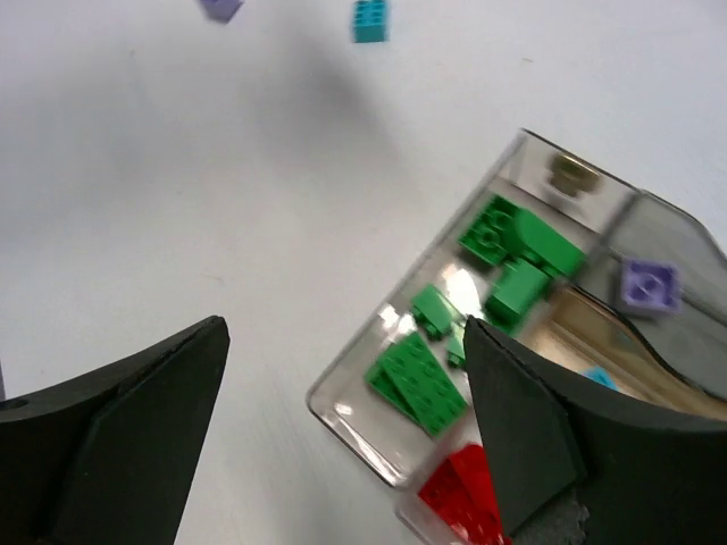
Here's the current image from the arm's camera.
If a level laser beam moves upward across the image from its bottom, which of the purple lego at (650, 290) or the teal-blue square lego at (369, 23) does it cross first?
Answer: The purple lego.
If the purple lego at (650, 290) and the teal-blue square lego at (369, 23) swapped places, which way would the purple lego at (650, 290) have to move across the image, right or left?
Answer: Left.
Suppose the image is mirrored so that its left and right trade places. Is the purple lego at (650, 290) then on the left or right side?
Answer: Left.
